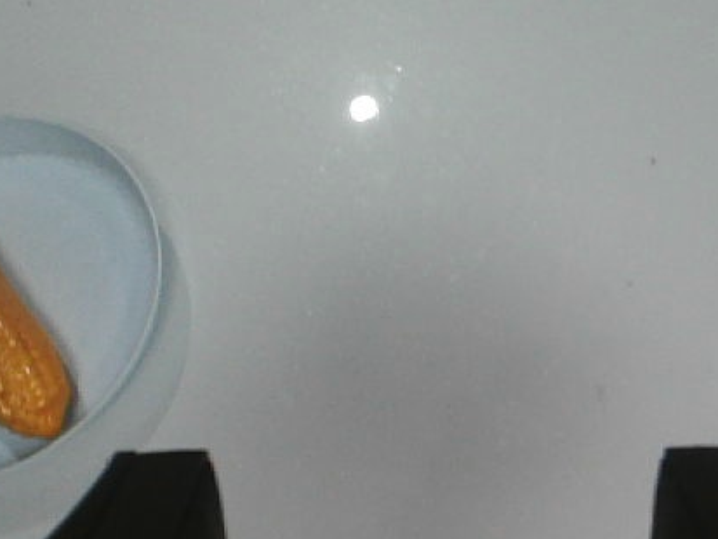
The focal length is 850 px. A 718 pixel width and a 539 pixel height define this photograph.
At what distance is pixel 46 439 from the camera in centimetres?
38.7

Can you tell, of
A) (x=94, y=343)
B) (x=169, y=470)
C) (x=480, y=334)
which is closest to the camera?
(x=169, y=470)

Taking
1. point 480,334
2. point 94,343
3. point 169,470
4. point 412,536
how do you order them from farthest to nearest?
point 94,343
point 480,334
point 412,536
point 169,470

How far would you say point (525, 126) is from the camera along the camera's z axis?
16.49 inches

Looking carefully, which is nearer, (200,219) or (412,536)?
(412,536)

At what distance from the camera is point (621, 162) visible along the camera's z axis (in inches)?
15.93

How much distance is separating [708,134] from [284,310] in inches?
8.61

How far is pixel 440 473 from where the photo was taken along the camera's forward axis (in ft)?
1.208

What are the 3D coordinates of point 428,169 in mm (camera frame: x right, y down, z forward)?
(34, -49, 419)

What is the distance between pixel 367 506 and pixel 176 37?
0.874ft

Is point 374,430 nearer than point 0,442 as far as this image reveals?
Yes

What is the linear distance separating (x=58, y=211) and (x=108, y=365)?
3.45 inches

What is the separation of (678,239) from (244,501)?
0.751 ft

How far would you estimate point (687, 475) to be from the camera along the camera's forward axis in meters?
0.099

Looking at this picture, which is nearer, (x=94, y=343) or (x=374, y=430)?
(x=374, y=430)

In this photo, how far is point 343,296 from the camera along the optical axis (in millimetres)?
403

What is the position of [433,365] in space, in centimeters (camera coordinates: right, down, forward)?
(3.4, 4.4, 38.5)

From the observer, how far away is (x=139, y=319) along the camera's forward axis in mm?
415

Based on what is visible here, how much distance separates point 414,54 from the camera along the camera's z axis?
443 mm

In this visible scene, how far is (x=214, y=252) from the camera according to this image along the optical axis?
0.421 metres

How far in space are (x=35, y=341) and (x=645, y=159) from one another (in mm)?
291

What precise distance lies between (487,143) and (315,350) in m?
0.132

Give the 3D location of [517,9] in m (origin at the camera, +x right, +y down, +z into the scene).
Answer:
(0.082, -0.134, 0.442)
